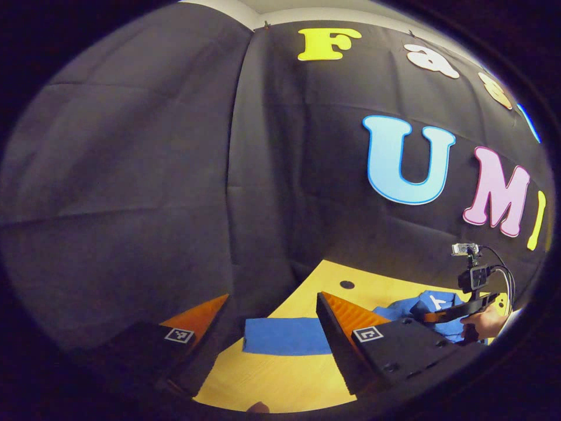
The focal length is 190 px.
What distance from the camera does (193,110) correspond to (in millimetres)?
500

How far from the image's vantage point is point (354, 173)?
589mm

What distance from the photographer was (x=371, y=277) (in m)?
0.612

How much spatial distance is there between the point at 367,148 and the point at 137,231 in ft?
2.561

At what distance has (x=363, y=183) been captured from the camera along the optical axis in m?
0.583

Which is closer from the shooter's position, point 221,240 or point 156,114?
point 156,114

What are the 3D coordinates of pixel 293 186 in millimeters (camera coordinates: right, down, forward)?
(49, -106, 710)

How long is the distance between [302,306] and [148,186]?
1.949ft

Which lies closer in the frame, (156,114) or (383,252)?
(156,114)

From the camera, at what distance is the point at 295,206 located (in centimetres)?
72.7

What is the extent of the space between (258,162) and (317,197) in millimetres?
266

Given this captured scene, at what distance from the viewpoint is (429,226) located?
487mm

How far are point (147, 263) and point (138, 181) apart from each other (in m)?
0.284

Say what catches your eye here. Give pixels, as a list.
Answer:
- tag (436, 301)
- flat sleeve (283, 336)

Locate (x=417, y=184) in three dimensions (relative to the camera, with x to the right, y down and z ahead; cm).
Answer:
(44.5, -9.8, 48.2)

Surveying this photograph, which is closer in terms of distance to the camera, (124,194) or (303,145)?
(124,194)

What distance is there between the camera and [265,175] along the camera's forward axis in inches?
27.13

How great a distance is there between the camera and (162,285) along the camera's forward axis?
0.475m
